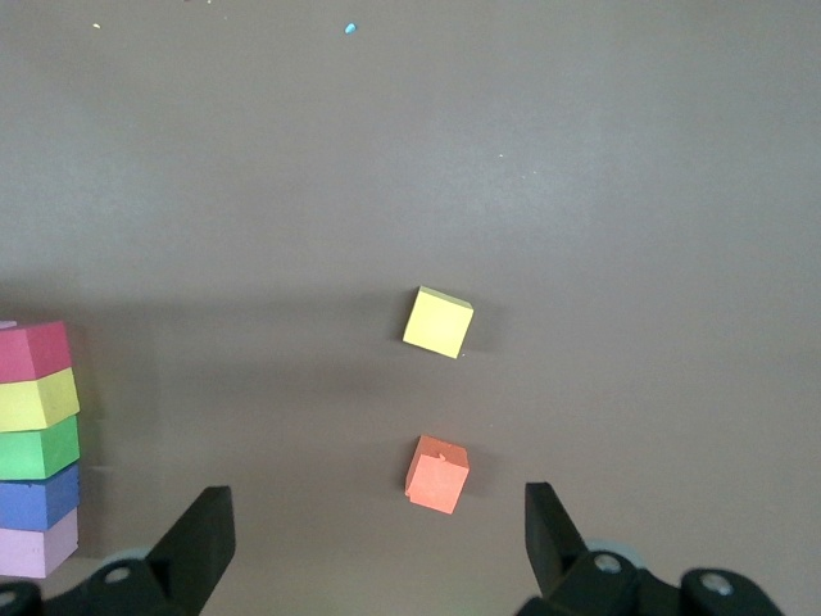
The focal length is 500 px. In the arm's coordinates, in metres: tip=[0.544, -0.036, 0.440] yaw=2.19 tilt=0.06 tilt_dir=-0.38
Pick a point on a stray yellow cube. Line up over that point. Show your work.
Stray yellow cube: at (440, 317)
Going straight down, the gripper lands at: (417, 312)
Gap right in the image ≈ 0.025 m
Gap up in the image ≈ -0.005 m
Image right, in the arm's axes = (cos(yaw), sin(yaw)) = (cos(2.19), sin(2.19)) = (-0.580, 0.814)
Image up, in the arm's axes = (-sin(yaw), cos(yaw)) = (-0.814, -0.580)
Move = gap right · image right + gap up · image up = 0.025 · (-0.580, 0.814) + (-0.005) · (-0.814, -0.580) = (-0.010, 0.023) m
Target = tip + move = (0.544, -0.036) + (-0.010, 0.023) = (0.534, -0.013) m
Length of the move = √((-0.010)² + 0.023²) = 0.025 m
Already lined up (within 0.02 m)? 0.025 ≥ 0.02, so no
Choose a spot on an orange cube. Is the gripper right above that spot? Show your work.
Orange cube: at (440, 467)
Going straight down, the gripper lands at: (417, 312)
Gap right in the image ≈ 0.024 m
Gap up in the image ≈ -0.180 m
Image right, in the arm's axes = (cos(yaw), sin(yaw)) = (cos(2.19), sin(2.19)) = (-0.580, 0.814)
Image up, in the arm's axes = (-sin(yaw), cos(yaw)) = (-0.814, -0.580)
Move = gap right · image right + gap up · image up = 0.024 · (-0.580, 0.814) + (-0.180) · (-0.814, -0.580) = (0.133, 0.124) m
Target = tip + move = (0.544, -0.036) + (0.133, 0.124) = (0.677, 0.088) m
Length of the move = √(0.133² + 0.124²) = 0.182 m
Lined up (within 0.02 m)? 0.182 ≥ 0.02, so no
